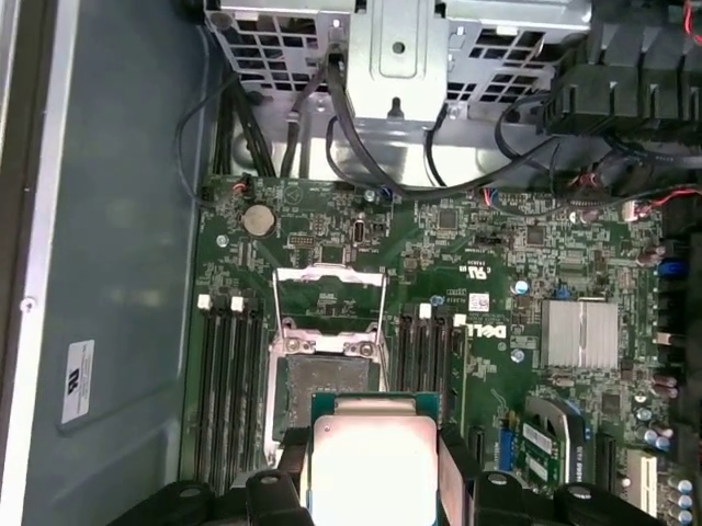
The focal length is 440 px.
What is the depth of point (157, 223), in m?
0.23
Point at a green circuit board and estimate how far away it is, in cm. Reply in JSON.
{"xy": [459, 256], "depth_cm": 28.4}
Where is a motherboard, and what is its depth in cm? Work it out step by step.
Pixel: (512, 309)
Edge pixels: (190, 329), (656, 362)
Span in the image = √((656 − 190)² + (362 − 329)²) = 467 px
True span ≈ 30.1 cm
Distance from the camera = focal length × true span ÷ span in the image = 440 × 30.1 ÷ 467 = 28.4 cm
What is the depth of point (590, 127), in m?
0.23
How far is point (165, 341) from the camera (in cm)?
24.8
